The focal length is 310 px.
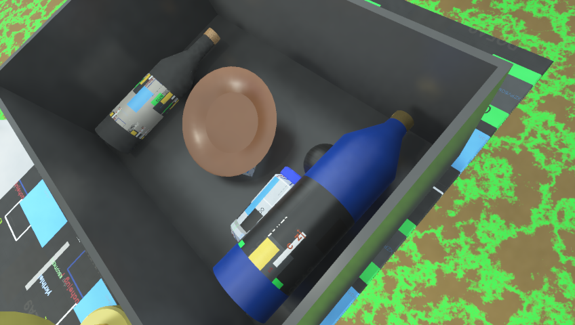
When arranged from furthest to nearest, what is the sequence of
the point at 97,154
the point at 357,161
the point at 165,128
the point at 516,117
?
the point at 516,117
the point at 165,128
the point at 97,154
the point at 357,161

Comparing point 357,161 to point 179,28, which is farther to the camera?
point 179,28

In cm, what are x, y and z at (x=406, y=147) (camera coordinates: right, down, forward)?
(18.8, -2.3, 49.4)

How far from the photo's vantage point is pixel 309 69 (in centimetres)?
59.5

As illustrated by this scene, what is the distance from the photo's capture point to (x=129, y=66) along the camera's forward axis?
647mm

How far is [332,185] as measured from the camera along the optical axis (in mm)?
360

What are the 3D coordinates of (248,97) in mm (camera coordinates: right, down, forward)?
(-66, -110, 530)

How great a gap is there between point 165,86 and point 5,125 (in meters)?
1.336

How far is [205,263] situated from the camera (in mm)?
522

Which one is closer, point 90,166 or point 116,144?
point 90,166

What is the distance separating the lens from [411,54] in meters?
0.347

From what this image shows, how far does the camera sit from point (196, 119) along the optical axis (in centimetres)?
56.3

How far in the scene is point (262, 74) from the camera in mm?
627

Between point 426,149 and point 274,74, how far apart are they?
1.029 ft

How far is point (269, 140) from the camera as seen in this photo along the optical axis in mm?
502

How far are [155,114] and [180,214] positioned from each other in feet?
0.678

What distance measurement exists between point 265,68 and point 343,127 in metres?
0.213

